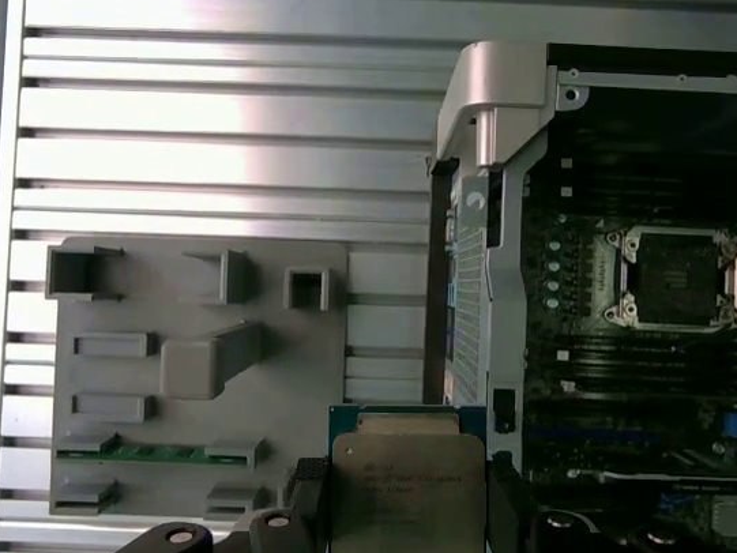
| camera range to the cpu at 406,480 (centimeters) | 15 |
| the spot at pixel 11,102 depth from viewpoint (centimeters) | 42 |
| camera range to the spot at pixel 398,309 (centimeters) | 41 |
